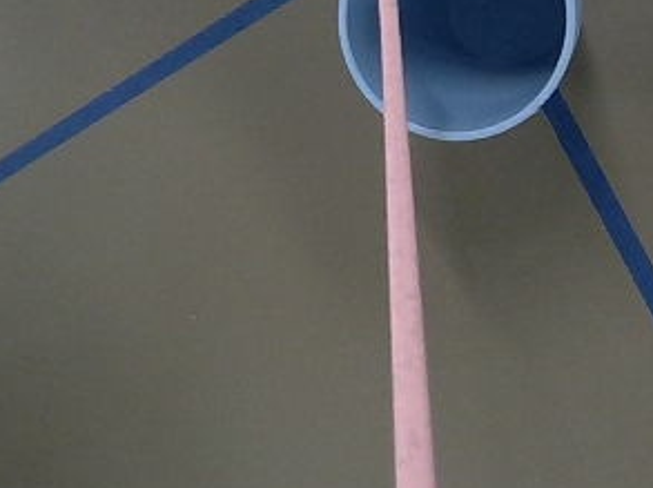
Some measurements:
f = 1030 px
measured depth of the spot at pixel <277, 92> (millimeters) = 467
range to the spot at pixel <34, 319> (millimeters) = 551
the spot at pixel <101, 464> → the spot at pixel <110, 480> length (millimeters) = 10
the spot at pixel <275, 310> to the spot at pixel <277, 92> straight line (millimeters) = 105
